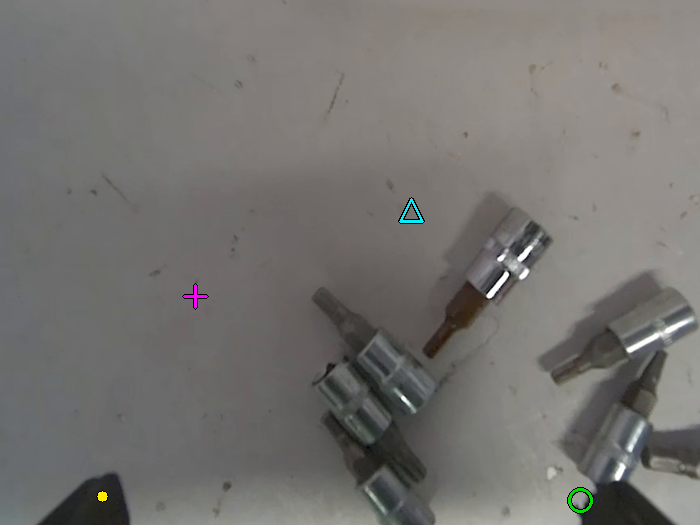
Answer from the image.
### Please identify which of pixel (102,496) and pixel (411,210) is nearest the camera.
pixel (102,496)

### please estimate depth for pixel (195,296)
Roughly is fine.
around 135 millimetres

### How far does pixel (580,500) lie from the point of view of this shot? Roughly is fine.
around 139 millimetres

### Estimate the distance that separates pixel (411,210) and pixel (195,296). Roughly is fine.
around 56 millimetres

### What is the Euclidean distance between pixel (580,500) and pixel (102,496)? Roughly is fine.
around 109 millimetres

